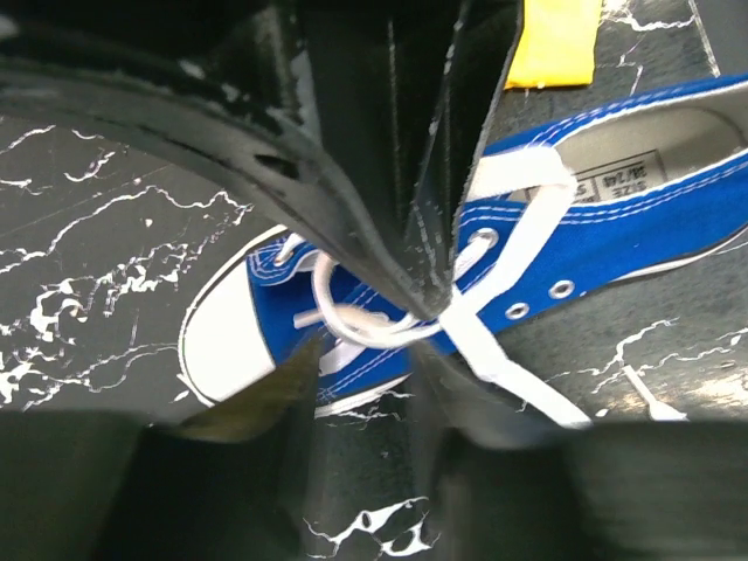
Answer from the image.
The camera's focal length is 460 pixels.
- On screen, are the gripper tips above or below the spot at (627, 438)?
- Above
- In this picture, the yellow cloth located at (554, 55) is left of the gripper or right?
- Right
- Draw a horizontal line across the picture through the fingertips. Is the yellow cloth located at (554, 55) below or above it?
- Above
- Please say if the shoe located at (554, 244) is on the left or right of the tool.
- Right
